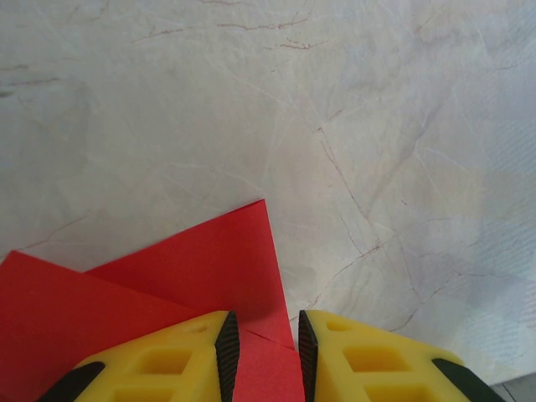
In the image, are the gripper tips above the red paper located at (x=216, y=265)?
no
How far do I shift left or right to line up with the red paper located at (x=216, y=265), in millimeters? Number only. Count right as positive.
-13
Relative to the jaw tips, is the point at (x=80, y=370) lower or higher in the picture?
lower
